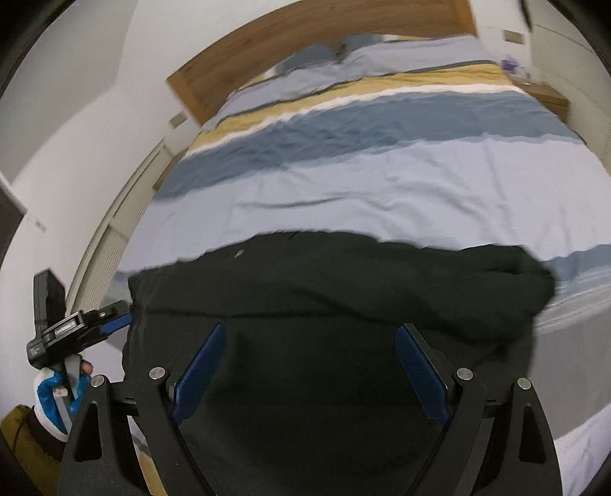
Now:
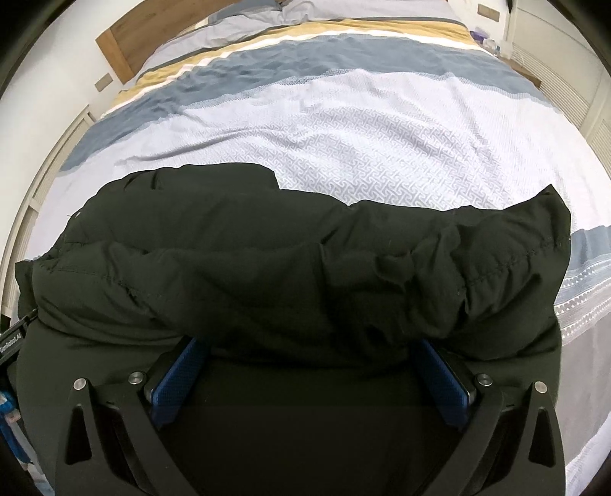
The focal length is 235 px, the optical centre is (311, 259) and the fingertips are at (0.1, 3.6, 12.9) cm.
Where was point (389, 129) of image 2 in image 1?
[443, 197]
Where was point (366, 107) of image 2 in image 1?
[429, 180]
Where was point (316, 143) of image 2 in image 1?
[399, 207]
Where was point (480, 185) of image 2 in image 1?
[497, 232]
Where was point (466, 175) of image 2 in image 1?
[488, 226]
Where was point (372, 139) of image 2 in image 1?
[433, 205]
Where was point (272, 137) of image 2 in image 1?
[369, 202]
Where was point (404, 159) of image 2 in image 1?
[451, 219]
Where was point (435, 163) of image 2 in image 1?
[469, 220]
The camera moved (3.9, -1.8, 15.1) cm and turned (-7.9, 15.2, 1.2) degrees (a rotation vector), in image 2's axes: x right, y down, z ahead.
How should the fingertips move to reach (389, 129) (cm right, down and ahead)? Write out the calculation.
Match in image 1: (443, 197)
Lens distortion: too large to triangulate
Depth by eye ≈ 20.8 cm
Right of the camera ≈ 8.1 cm
Down from the camera ≈ -13.6 cm
Offset = (right, down, depth) - fingertips = (8.1, -13.6, 20.8) - (0.1, 3.6, 12.9) = (8.0, -17.2, 7.9) cm
Is that point where the fingertips would close? no
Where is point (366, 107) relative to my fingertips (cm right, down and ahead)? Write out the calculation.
Match in image 1: (429, 180)
Lens distortion: too large to triangulate
Depth by eye ≈ 22.9 cm
Right of the camera ≈ 6.5 cm
Down from the camera ≈ -17.9 cm
Offset = (right, down, depth) - fingertips = (6.5, -17.9, 22.9) - (0.1, 3.6, 12.9) = (6.4, -21.5, 10.0) cm
Is that point where the fingertips would close? no
